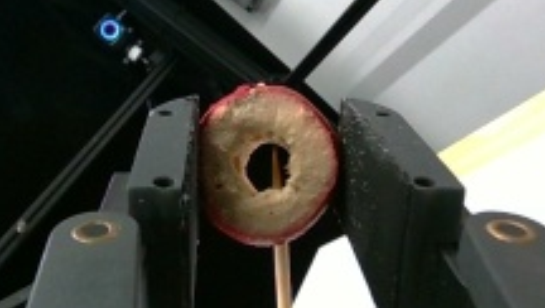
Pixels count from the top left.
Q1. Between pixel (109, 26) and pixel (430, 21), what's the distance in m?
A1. 1.02

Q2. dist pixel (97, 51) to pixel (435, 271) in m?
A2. 1.70

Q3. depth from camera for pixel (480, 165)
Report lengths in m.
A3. 0.49

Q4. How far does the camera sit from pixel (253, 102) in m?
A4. 0.09

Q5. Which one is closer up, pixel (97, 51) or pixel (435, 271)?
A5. pixel (435, 271)

